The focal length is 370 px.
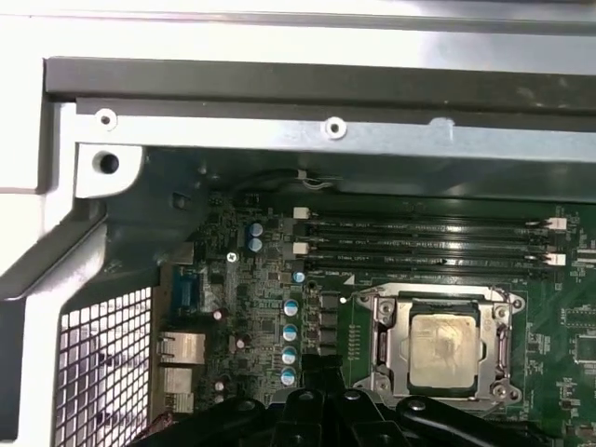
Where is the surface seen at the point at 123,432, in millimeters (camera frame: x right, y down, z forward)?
(-78, 93, 166)

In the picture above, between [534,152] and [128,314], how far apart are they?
0.541ft

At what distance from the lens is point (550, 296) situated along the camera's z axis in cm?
22.5

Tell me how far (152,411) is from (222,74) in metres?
0.18

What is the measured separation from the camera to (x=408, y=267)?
225 millimetres

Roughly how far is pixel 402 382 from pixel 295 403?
134mm

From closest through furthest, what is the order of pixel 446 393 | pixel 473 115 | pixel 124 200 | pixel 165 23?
pixel 473 115 → pixel 124 200 → pixel 446 393 → pixel 165 23

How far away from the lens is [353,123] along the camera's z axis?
0.259 feet

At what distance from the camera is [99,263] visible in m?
0.10

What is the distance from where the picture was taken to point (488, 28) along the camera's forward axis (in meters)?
0.25

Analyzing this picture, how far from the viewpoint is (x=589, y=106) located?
0.08m

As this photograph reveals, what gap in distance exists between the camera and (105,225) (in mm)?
96

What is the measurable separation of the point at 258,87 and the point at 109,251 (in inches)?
2.45

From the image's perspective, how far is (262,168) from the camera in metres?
0.17

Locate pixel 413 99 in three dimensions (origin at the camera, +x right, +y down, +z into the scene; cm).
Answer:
(2.5, -2.7, 7.8)

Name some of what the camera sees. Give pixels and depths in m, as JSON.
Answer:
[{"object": "cpu", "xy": [444, 350], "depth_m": 0.217}, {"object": "case", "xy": [279, 139], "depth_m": 0.079}, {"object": "motherboard", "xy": [559, 345], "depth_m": 0.224}]

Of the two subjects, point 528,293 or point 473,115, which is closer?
point 473,115
